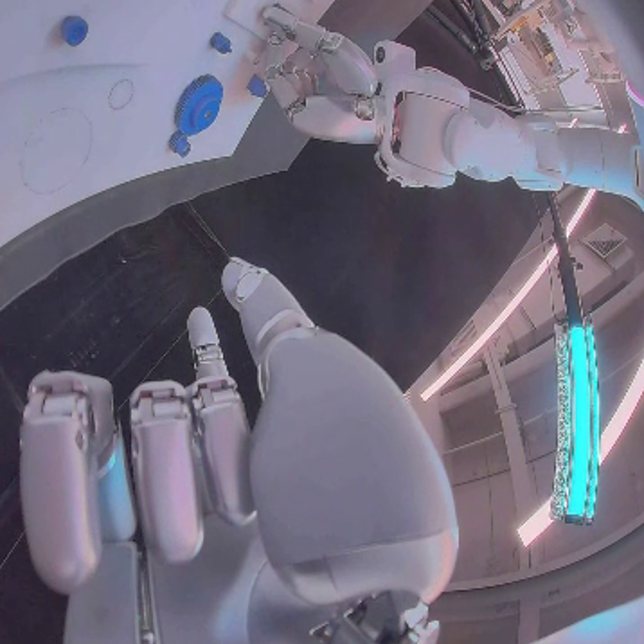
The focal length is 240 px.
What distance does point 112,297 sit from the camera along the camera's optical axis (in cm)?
56.3

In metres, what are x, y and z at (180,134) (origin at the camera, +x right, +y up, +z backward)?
(-0.151, 0.181, -0.220)

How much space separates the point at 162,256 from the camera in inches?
28.62

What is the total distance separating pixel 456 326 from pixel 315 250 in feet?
2.827

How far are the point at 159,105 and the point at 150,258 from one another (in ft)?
2.201

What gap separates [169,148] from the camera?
231 millimetres

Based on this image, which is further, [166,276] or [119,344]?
[166,276]

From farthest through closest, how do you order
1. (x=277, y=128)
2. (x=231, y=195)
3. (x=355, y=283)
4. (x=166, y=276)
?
(x=355, y=283), (x=231, y=195), (x=166, y=276), (x=277, y=128)

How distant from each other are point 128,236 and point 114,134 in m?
0.674

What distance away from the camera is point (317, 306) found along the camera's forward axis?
1157mm

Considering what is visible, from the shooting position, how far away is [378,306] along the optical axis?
120.3cm

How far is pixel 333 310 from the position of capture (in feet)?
3.863

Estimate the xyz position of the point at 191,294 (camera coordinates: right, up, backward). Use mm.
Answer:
(-470, 92, -801)

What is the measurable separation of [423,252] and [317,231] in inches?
20.36

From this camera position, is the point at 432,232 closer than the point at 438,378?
Yes

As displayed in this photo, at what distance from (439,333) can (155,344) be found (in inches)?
53.61

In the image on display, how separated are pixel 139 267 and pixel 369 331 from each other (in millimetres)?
1048

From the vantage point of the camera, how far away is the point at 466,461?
2.370 meters

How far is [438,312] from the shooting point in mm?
1256

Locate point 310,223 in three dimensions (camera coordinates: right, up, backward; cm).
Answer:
(-4.2, 33.7, -102.3)

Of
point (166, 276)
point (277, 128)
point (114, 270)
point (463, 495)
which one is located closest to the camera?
point (277, 128)

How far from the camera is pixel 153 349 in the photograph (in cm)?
65.2

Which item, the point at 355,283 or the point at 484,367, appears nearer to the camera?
the point at 355,283
